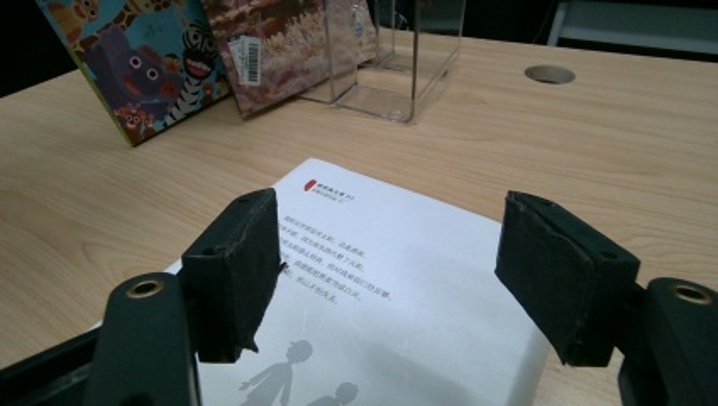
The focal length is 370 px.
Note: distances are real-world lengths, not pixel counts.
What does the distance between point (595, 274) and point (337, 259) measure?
0.367 ft

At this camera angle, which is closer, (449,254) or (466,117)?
(449,254)

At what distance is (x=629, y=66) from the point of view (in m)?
0.390

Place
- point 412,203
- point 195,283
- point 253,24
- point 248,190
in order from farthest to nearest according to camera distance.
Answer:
point 253,24 → point 248,190 → point 412,203 → point 195,283

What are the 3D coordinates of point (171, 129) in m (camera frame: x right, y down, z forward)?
(-0.174, -0.069, 0.344)

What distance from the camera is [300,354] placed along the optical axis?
13.2 cm

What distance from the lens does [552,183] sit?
254 millimetres

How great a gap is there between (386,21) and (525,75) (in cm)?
16.0

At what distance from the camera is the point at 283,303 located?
149mm

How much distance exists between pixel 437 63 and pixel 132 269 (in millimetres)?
295

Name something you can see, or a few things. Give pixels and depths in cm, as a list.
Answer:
- white book (398,286): 15.2 cm
- bench (593,153): 27.7 cm

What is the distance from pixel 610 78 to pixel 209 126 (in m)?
0.401

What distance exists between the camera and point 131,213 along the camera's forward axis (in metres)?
0.256

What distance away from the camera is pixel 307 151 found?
0.301 metres

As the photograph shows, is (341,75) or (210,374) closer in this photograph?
(210,374)

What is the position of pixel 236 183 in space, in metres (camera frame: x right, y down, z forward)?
(-0.091, -0.014, 0.275)

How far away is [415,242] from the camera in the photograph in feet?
0.553

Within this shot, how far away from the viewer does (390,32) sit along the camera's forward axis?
1.352 ft
